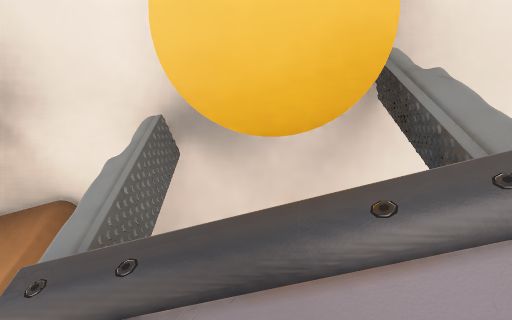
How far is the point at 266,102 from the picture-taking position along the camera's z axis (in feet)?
0.369

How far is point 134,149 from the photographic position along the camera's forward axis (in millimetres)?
156

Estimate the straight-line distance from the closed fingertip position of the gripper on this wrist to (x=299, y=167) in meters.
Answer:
0.049

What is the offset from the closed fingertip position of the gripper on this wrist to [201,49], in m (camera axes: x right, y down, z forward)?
(-0.021, -0.005, -0.079)

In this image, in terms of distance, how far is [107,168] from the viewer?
0.148m

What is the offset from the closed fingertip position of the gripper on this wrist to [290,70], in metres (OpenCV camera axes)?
(0.003, 0.000, -0.076)

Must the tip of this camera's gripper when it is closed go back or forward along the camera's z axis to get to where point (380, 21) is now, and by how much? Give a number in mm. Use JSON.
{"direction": "back", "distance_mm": 83}

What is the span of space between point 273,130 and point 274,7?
0.116 ft

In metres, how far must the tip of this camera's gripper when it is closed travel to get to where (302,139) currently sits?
0.034

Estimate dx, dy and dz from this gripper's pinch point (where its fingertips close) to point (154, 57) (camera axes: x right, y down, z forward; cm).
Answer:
(-5.6, -2.4, 0.3)

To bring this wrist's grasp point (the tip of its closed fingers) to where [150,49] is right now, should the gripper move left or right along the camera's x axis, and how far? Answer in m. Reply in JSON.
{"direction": "left", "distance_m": 0.057}

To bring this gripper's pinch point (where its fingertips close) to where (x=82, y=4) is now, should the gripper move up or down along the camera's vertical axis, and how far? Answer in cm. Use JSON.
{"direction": "up", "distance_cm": 4.5}

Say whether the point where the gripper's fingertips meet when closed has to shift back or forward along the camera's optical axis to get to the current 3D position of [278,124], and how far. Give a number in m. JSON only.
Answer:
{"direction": "back", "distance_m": 0.068}

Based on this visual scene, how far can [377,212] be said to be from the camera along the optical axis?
67mm

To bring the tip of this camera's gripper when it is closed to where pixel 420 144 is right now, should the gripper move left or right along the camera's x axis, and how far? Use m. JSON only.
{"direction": "right", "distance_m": 0.050}

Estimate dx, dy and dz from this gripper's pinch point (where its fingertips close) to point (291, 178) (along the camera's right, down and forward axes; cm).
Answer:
(1.4, 3.6, 3.8)

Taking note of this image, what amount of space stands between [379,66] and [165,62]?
0.060 m

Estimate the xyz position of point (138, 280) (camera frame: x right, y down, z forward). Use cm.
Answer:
(-2.2, 2.2, 7.1)

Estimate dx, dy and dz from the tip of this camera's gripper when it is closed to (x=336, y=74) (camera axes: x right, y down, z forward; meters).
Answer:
(0.016, 0.001, -0.076)
